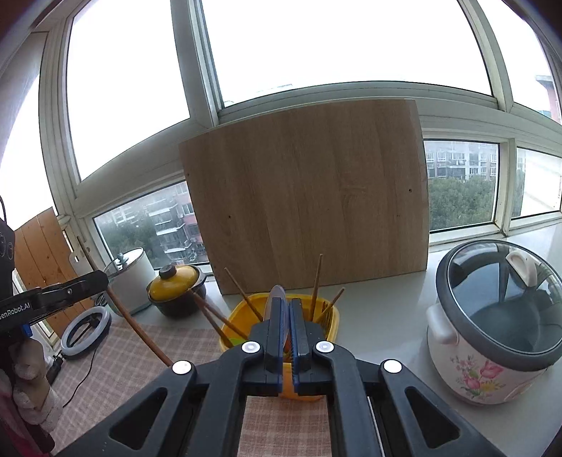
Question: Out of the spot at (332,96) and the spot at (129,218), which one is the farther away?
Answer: The spot at (129,218)

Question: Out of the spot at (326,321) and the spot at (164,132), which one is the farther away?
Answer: The spot at (164,132)

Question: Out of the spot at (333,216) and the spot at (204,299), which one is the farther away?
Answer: The spot at (204,299)

